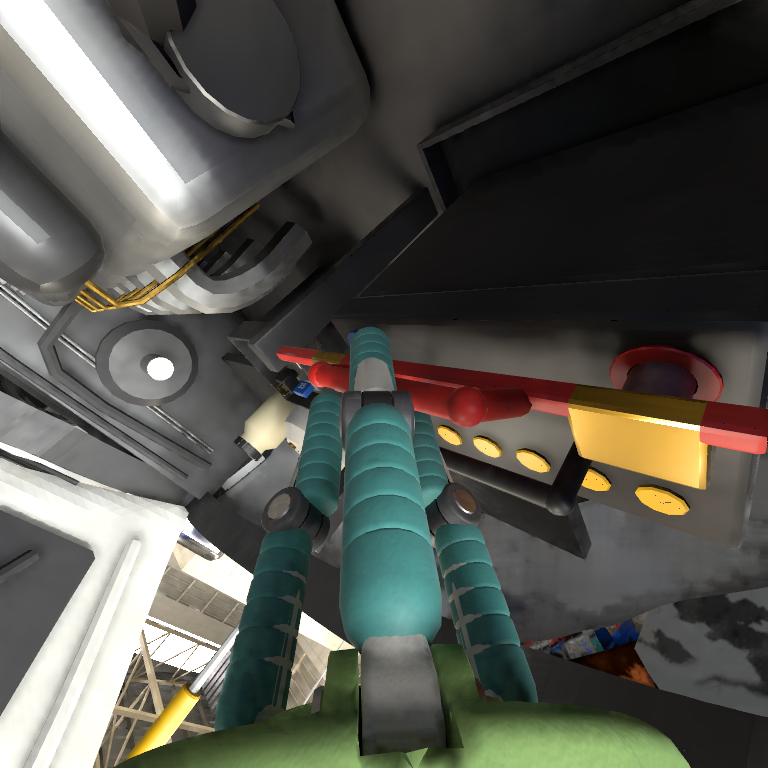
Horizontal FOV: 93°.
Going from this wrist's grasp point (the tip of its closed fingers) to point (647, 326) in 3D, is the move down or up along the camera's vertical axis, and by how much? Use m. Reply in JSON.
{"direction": "up", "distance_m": 0.025}

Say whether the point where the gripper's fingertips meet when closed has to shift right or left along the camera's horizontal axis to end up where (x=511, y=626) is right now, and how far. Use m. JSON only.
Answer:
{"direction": "right", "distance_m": 0.034}

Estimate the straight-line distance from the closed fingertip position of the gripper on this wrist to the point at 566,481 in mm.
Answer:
88

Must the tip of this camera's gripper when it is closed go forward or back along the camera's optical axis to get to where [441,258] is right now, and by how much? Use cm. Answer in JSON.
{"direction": "forward", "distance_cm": 9.1}

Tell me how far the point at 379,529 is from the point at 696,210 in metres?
0.17

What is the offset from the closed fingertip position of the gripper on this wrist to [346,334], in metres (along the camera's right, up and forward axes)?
(-0.020, 0.040, 0.107)

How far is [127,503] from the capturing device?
85.7 cm

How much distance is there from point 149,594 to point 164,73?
3.114 ft

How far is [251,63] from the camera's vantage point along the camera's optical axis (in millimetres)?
214

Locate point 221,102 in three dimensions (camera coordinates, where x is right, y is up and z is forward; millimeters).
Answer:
(-93, 161, 206)

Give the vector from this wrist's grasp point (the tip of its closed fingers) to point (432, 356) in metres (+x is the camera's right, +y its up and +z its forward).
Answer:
(0.031, 0.022, 0.063)

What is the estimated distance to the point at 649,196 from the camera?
0.16 m

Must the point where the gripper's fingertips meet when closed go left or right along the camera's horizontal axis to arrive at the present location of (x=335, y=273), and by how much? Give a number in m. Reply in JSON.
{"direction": "left", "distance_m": 0.035}

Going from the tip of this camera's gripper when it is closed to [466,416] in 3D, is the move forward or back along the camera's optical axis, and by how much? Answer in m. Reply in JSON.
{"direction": "back", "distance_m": 0.031}

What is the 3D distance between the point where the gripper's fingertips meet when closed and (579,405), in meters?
0.07

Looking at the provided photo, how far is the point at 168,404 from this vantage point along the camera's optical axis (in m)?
0.92

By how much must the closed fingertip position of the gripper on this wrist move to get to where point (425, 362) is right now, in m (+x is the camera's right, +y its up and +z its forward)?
(0.028, 0.020, 0.072)

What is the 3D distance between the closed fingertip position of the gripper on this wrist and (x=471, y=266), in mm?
108

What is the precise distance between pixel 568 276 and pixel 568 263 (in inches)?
0.41

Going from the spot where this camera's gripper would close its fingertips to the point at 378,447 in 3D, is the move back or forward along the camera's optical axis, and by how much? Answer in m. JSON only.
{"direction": "back", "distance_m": 0.066}
